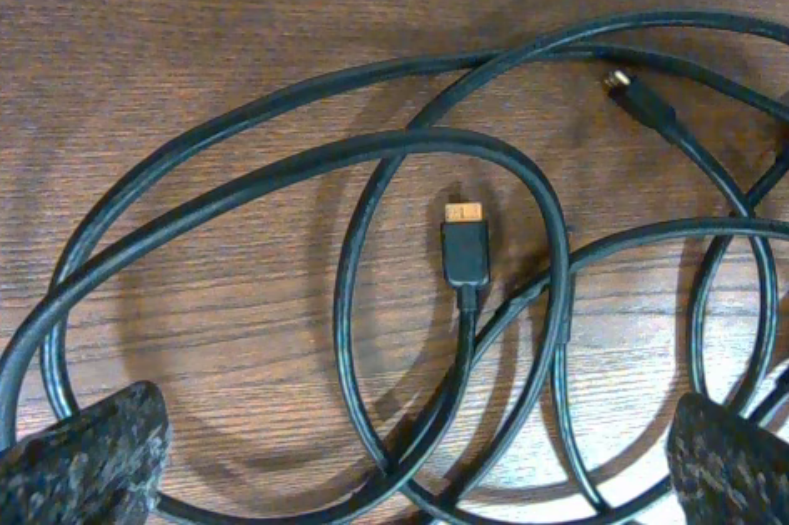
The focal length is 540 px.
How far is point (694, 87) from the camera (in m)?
0.200
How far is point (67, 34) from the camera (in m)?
0.151
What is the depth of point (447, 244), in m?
0.175
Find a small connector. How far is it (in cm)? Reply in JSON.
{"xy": [464, 230], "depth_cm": 17.5}
